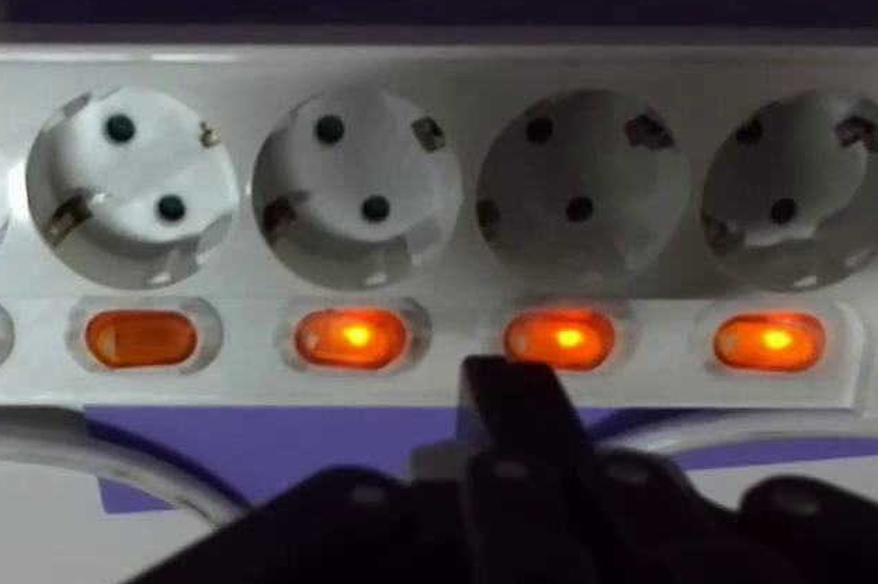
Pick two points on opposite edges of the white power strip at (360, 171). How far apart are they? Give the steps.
Actual size ≈ 7.3 cm
Edges: (357, 403), (362, 43)
Size in the image = √((362 - 357)² + (403 - 43)²) = 360 px
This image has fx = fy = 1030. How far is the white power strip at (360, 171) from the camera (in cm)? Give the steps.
Depth = focal length · actual size / size in the image = 1030 · 7.3 / 360 = 20.9 cm
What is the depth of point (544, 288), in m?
0.202
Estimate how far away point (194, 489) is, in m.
0.252
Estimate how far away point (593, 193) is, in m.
0.210
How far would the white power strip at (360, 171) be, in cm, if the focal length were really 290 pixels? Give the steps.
Depth = focal length · actual size / size in the image = 290 · 7.3 / 360 = 5.9 cm
